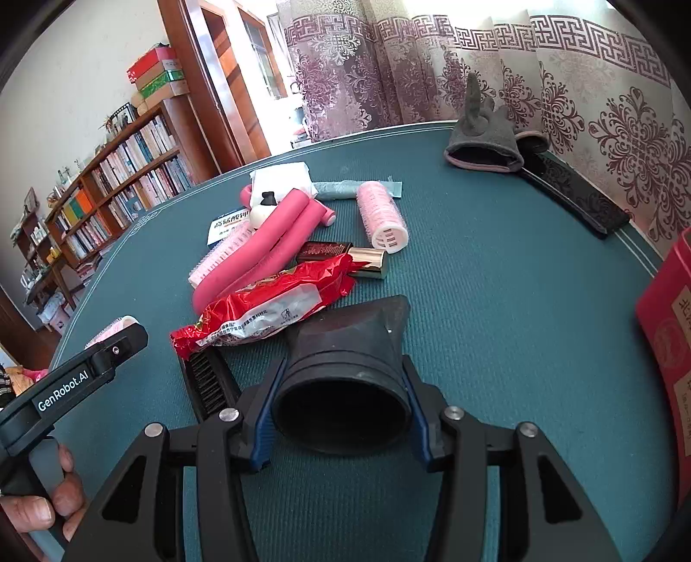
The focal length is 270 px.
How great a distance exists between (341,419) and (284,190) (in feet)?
0.535

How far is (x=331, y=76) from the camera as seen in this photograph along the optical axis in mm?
348

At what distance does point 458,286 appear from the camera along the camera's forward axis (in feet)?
0.488

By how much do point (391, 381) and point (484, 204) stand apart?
18.8 centimetres

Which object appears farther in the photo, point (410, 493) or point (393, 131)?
point (393, 131)

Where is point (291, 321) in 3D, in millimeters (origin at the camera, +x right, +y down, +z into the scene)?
(-25, 13, 133)

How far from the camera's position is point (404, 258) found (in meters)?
0.175

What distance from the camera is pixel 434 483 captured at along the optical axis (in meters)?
0.084

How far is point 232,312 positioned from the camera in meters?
0.128

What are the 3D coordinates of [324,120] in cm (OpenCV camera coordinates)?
(-3.0, -32.5, 41.8)

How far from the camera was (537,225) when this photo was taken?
165 mm

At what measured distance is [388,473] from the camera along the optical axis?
3.65 inches

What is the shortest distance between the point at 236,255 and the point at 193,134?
135.6 cm

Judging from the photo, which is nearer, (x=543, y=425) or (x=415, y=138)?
(x=543, y=425)

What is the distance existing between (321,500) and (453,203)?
0.229 meters

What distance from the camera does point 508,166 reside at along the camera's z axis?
0.212 m

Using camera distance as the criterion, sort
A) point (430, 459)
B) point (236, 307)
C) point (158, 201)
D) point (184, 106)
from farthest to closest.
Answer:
point (158, 201) > point (184, 106) > point (236, 307) > point (430, 459)

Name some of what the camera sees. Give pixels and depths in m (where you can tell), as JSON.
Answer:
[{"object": "grey glove", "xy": [483, 138]}, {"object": "gold tube", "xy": [371, 260], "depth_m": 0.158}, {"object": "black nozzle", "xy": [345, 368], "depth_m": 0.086}, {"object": "black comb", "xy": [207, 385], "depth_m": 0.129}, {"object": "red snack bag", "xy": [267, 307], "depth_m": 0.129}]
